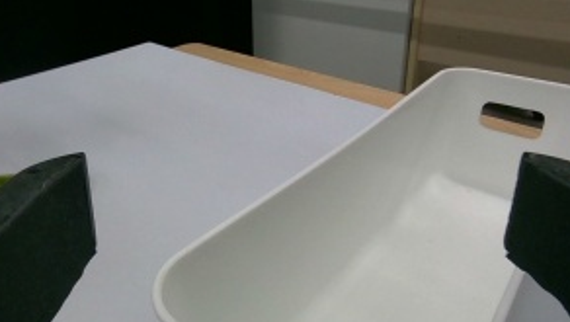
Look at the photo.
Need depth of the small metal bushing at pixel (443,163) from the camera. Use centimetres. not in the image
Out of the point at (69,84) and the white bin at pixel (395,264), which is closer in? white bin at pixel (395,264)
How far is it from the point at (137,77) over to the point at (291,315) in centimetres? 46.7
